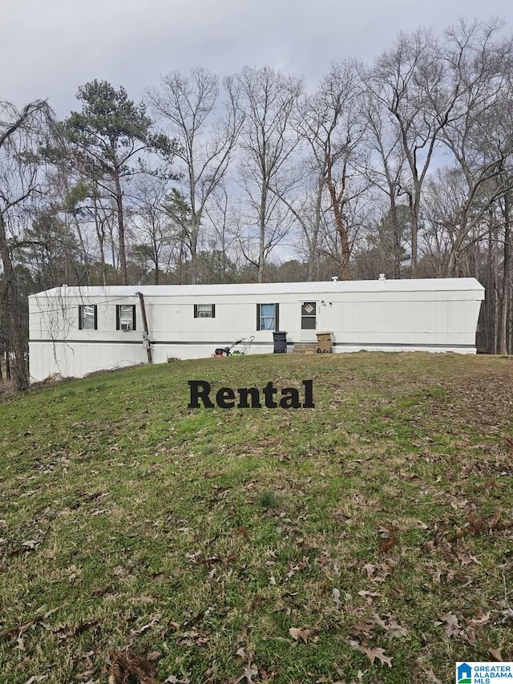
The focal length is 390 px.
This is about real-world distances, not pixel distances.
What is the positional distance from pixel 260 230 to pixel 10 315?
661 inches

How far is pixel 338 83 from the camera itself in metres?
22.2

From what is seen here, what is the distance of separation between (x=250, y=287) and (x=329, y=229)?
1125 centimetres

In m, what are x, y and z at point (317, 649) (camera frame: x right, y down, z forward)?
(0.32, 1.61, 2.04)

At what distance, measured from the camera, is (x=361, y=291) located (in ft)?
44.6

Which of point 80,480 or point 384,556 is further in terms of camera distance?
point 80,480

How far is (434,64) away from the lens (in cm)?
1923

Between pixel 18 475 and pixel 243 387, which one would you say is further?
pixel 243 387

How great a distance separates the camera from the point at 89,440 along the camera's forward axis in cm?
571

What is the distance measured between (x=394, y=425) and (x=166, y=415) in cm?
361

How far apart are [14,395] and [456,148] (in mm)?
22408

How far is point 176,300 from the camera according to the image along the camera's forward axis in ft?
49.0

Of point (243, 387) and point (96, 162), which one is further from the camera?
point (96, 162)

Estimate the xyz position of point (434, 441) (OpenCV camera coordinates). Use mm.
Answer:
(2138, 1192, 4688)

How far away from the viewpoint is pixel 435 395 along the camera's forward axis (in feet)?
22.1

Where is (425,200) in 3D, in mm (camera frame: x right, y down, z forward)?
(10068, -8466, 23328)

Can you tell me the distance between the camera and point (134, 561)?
285cm

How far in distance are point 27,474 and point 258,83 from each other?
25.0 m

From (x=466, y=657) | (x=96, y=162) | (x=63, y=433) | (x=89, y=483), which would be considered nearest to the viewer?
(x=466, y=657)

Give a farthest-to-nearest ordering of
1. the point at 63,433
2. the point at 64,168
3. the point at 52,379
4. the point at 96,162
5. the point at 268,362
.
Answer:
the point at 96,162 → the point at 52,379 → the point at 268,362 → the point at 64,168 → the point at 63,433

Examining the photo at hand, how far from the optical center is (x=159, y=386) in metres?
8.77

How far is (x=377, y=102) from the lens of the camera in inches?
850

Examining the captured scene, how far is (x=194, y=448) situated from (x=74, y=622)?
2.77 m
